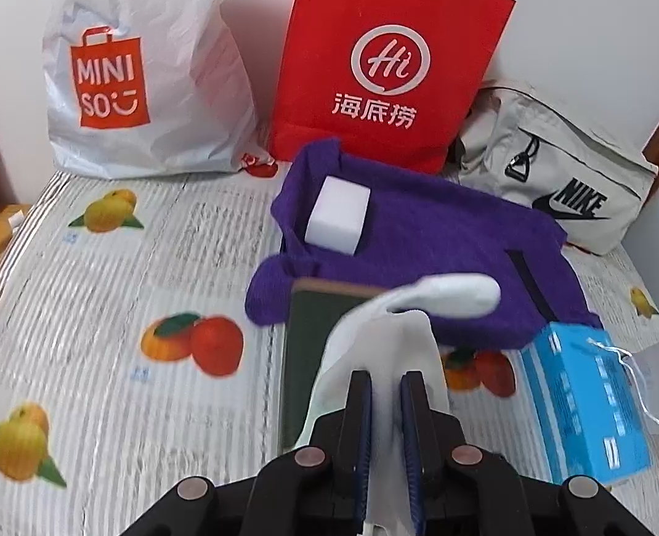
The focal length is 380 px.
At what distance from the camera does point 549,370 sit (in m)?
0.286

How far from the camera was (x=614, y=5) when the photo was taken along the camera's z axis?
14.02 inches

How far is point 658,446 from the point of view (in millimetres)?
276

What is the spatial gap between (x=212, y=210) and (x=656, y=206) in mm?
824

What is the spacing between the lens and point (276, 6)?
0.399 m

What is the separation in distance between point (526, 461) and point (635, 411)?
11.5cm

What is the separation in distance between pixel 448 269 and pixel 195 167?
0.292 m

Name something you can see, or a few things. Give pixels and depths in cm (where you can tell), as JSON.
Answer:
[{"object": "purple towel", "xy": [428, 228], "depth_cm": 42.4}, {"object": "white sponge block", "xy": [339, 219], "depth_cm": 35.4}, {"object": "white fabric glove", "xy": [452, 293]}]

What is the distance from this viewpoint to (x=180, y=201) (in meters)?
0.377

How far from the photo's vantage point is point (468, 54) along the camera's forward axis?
351mm

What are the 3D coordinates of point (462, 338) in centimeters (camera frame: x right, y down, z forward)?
(11.7, 6.2, 31.6)

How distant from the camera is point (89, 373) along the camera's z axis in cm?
23.9

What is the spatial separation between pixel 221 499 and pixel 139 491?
7.58 inches

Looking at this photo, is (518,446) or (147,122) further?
(147,122)

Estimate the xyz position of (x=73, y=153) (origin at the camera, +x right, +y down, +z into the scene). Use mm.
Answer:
(-297, -132, 346)

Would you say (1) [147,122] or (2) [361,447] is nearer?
(2) [361,447]

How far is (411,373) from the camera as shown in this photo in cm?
11.2

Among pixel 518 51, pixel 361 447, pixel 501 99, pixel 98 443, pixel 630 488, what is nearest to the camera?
pixel 361 447
